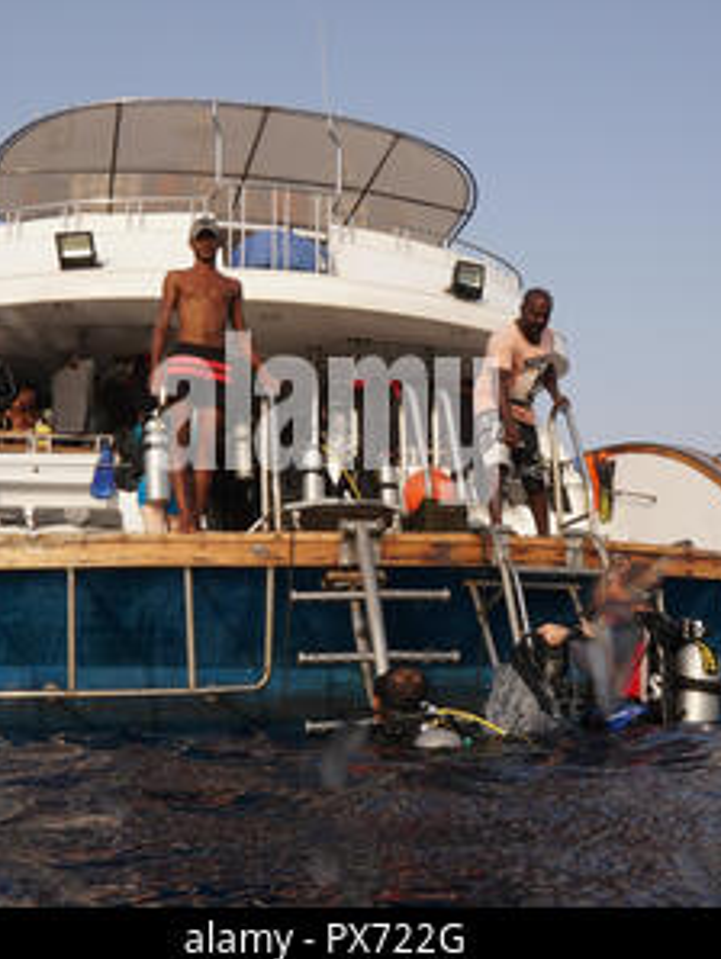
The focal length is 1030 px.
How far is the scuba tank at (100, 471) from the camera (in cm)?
737.1
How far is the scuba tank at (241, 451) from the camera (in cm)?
661.7
